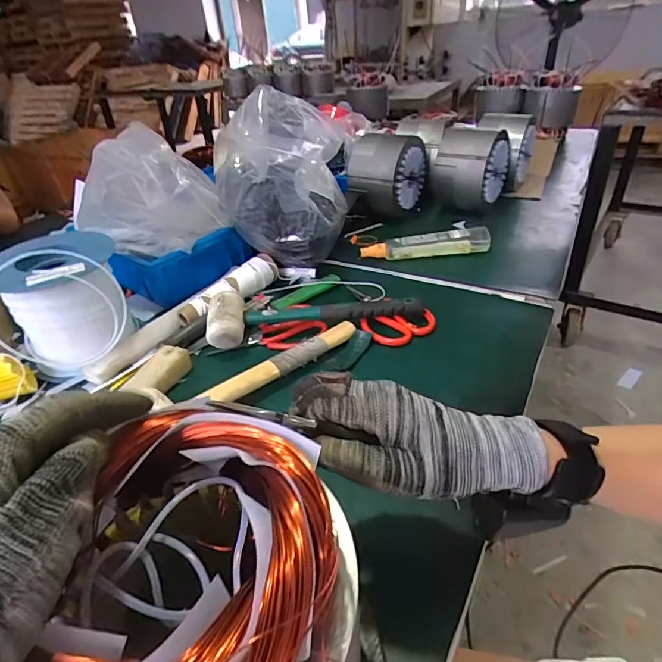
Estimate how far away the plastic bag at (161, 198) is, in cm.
63.8
